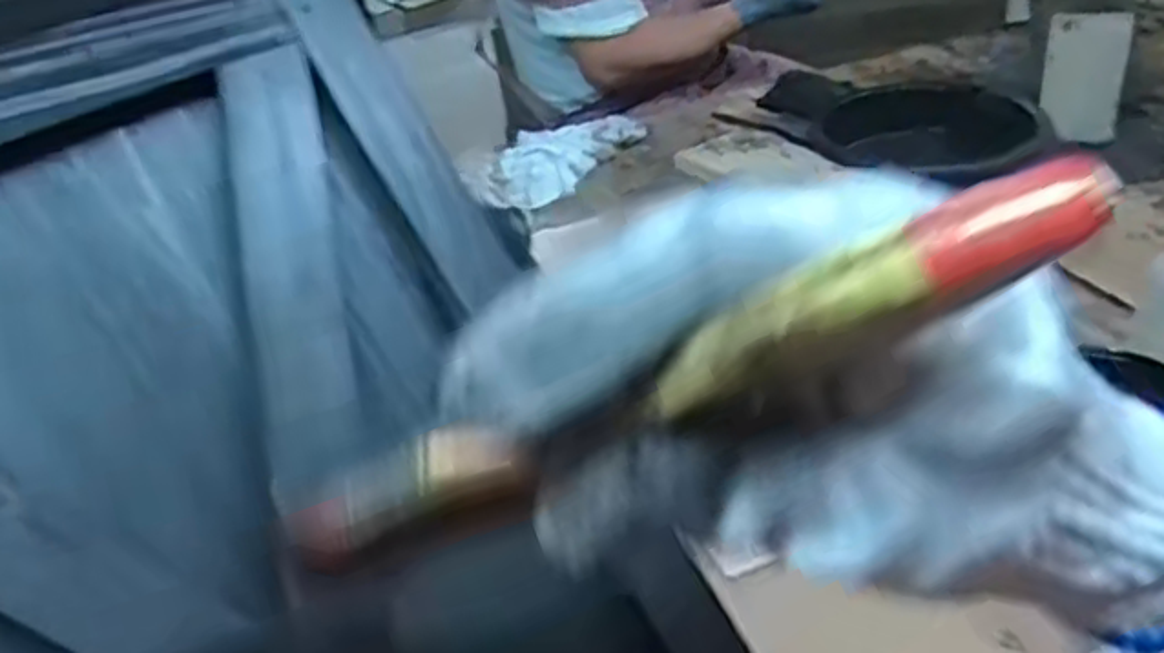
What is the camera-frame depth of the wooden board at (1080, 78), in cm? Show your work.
Opposite edges: (1094, 12), (1074, 141)
Physical size parallel to the image plane ≈ 13.1 cm
Size in pixels = √((1094 - 1074)² + (141 - 12)²) = 131 px
Focal length ≈ 1070 px
Distance = focal length · physical size / size in pixels = 1070 · 13.1 / 131 = 107.0 cm
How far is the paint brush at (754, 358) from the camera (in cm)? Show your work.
Opposite edges: (299, 554), (1120, 178)
Physical size parallel to the image plane ≈ 14.9 cm
Size in pixels = √((1120 - 299)² + (554 - 178)²) = 903 px
Distance = focal length · physical size / size in pixels = 1070 · 14.9 / 903 = 17.7 cm
